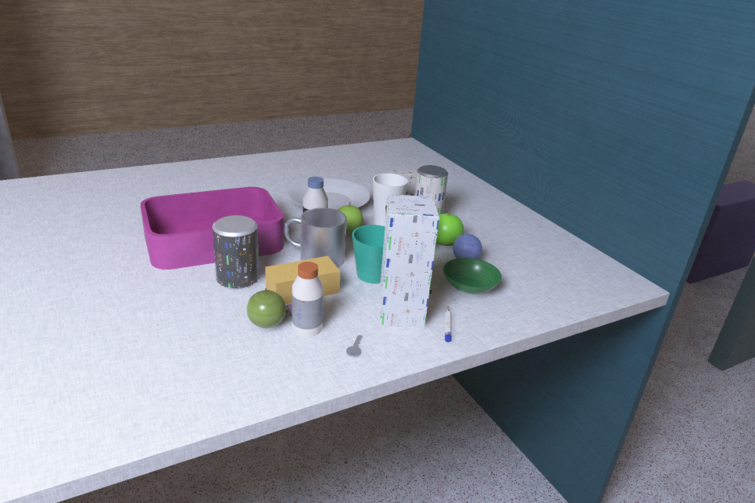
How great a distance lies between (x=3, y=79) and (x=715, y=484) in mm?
3763

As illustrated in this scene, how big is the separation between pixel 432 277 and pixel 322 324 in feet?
0.867

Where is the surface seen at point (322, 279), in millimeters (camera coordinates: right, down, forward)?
(-94, 47, 987)

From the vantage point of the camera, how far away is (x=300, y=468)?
149.7 centimetres

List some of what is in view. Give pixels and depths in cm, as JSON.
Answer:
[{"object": "can", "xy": [236, 251], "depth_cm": 96.5}, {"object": "mug", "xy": [320, 236], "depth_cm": 104.5}]

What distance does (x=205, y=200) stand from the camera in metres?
1.191

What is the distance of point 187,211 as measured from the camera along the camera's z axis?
1.186 metres

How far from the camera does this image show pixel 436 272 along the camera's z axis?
1103mm

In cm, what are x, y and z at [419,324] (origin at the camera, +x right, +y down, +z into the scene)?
(6.8, 11.8, 94.2)

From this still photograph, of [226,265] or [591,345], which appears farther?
[591,345]

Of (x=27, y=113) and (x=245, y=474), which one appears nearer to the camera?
(x=245, y=474)

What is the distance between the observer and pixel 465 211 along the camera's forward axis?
1353mm

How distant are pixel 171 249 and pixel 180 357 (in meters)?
0.256

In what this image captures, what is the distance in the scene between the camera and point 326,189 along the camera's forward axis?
4.567ft

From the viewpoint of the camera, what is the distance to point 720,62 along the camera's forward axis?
37.01 inches

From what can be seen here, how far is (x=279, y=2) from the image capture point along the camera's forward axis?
147.65 inches

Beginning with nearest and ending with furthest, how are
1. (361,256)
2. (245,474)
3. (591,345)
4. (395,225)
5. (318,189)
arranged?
(395,225)
(361,256)
(318,189)
(591,345)
(245,474)

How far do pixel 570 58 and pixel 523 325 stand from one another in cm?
59.7
